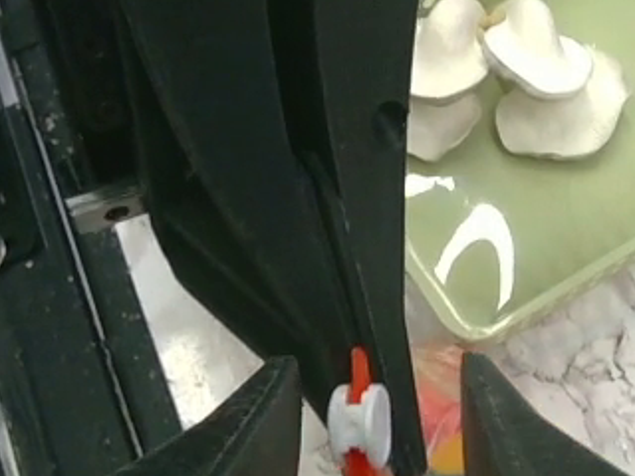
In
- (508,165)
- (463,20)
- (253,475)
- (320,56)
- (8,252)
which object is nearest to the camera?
(253,475)

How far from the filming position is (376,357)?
161 millimetres

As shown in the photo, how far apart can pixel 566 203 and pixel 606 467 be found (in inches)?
15.04

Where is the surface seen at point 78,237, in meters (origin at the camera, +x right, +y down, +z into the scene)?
(-0.145, 0.000, 0.498)

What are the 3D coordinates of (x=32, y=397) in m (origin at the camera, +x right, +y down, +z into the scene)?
(-0.162, 0.092, 0.463)

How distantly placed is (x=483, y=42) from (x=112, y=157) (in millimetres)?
292

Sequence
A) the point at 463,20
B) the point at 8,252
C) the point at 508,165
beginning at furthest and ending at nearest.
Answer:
the point at 8,252 > the point at 508,165 > the point at 463,20

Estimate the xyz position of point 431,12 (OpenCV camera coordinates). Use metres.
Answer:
(0.065, -0.127, 0.440)

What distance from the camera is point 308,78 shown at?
0.463 ft

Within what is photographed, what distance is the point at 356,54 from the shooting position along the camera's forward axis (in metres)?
0.139

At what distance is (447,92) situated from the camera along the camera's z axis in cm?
42.3

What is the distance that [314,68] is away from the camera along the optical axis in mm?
138

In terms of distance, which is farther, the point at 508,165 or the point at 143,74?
the point at 508,165

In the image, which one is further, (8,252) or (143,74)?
(8,252)

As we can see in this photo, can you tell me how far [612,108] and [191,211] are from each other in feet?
1.097

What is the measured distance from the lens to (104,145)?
0.588 ft

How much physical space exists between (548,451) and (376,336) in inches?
2.76

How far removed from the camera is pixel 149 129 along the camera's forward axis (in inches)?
6.24

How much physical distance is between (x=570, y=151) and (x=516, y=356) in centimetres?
12.3

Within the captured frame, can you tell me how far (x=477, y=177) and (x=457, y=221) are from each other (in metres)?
0.030

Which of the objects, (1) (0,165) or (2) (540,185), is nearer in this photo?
(2) (540,185)

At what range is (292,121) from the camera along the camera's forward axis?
0.151 meters

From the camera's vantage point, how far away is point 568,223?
0.443 metres
